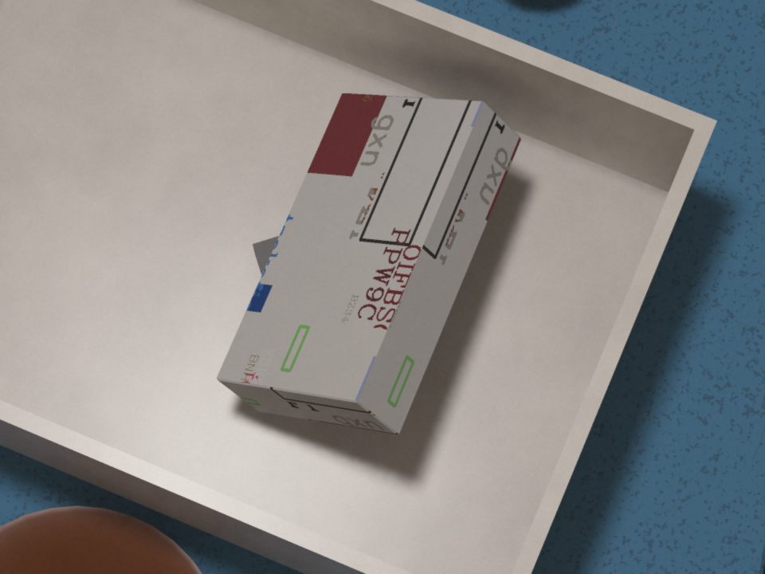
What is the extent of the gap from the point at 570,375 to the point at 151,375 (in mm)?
211

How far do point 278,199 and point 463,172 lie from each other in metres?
0.131

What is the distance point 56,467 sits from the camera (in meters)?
1.324

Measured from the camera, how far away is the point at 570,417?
1.330 meters

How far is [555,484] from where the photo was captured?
3.952 ft

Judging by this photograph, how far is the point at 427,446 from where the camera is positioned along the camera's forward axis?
132.7cm

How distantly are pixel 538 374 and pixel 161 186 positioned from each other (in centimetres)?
21.6

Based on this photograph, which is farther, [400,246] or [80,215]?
[80,215]

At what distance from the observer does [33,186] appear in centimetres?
135.9

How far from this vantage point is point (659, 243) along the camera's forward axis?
122.9cm

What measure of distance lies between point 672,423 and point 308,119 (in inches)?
9.57

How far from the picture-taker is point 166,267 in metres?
1.349

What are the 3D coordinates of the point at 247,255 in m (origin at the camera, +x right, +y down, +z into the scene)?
(-0.069, -0.016, 1.350)

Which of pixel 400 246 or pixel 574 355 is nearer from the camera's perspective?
pixel 400 246

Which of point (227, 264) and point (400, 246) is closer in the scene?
point (400, 246)

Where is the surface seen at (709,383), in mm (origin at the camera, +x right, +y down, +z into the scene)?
(165, 49, 1336)

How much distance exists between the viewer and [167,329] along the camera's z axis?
1.342 meters
